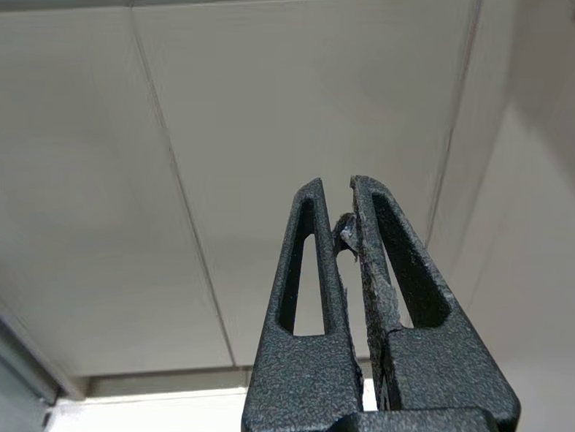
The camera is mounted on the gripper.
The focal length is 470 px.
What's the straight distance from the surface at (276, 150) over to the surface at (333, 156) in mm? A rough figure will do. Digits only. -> 67
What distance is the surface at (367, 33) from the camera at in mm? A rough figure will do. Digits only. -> 440
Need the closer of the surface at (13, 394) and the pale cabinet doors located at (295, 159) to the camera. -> pale cabinet doors located at (295, 159)
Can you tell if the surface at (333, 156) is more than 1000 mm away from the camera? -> No.
